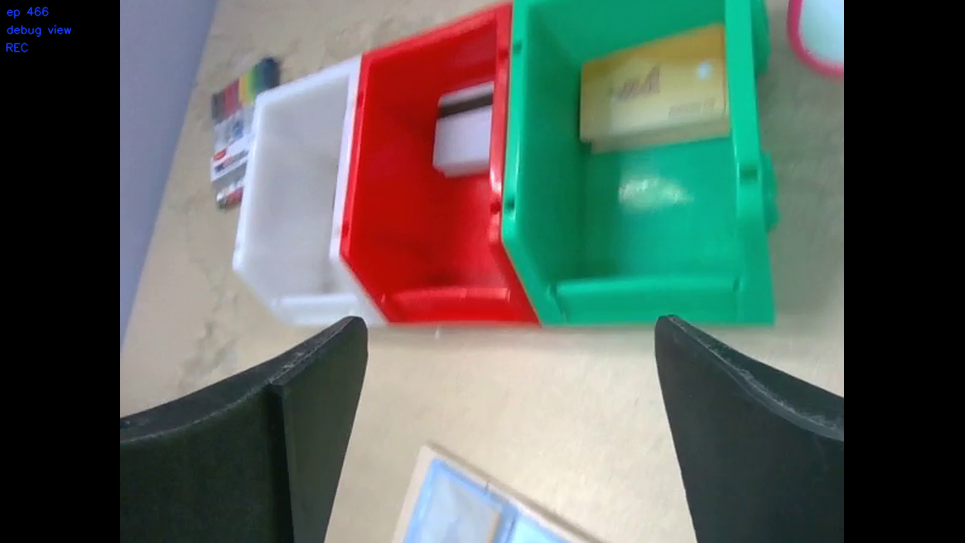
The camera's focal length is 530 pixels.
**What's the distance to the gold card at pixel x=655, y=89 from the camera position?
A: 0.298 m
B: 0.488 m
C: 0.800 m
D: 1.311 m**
A

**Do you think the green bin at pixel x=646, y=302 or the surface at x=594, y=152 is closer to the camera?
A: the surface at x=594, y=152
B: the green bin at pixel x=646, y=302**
B

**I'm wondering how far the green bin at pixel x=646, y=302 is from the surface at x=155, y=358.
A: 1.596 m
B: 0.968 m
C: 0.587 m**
C

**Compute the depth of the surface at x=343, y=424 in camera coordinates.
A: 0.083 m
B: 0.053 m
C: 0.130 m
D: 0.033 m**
C

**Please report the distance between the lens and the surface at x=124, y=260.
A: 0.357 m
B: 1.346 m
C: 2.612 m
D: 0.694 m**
D

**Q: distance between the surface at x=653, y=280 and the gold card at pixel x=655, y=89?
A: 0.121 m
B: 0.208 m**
A

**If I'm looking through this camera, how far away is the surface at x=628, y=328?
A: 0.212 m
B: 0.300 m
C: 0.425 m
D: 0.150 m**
B

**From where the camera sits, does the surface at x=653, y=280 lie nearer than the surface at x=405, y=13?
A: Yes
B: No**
A

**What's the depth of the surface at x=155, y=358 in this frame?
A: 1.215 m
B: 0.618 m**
B

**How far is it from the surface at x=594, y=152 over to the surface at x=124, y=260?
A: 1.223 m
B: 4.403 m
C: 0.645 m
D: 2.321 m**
C

